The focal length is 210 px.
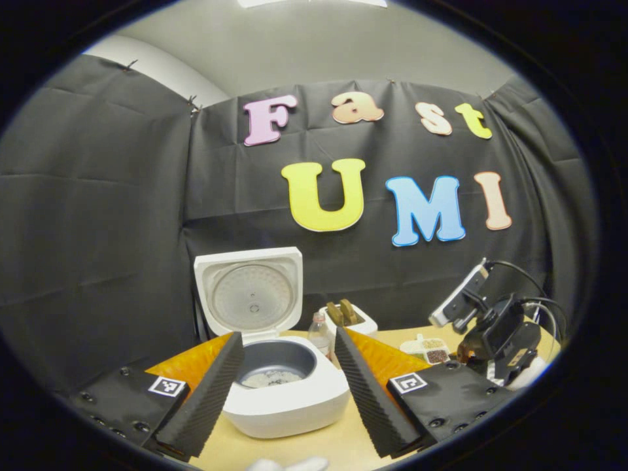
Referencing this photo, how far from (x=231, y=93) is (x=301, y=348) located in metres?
3.203

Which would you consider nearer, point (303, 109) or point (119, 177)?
point (119, 177)

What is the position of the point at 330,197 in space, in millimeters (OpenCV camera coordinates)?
(73, -180, 867)

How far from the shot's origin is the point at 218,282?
1.425ft

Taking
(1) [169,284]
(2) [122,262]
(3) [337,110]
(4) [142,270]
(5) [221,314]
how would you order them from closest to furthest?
(5) [221,314] < (2) [122,262] < (4) [142,270] < (1) [169,284] < (3) [337,110]

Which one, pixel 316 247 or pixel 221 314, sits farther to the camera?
pixel 316 247

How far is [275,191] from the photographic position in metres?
0.887

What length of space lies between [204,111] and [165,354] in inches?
61.83

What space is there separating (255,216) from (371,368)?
34.25 inches

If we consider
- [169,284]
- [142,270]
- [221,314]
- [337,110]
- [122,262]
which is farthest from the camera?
[337,110]

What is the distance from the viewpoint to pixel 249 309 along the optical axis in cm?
49.2

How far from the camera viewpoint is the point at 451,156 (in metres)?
0.784

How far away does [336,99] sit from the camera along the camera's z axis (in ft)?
2.884

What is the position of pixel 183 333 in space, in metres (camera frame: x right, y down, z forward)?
(-0.606, 0.537, 0.748)

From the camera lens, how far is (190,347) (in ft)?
2.475

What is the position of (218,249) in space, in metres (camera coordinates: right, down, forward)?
(-0.444, 0.074, 0.895)

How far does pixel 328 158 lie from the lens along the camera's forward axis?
87.0 cm

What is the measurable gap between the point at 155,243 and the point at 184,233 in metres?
0.200

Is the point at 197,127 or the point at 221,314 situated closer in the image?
the point at 221,314

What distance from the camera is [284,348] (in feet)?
1.575

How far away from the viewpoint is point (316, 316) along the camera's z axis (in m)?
0.536

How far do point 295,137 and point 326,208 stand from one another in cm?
43.0

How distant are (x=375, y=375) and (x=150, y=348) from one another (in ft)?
3.107
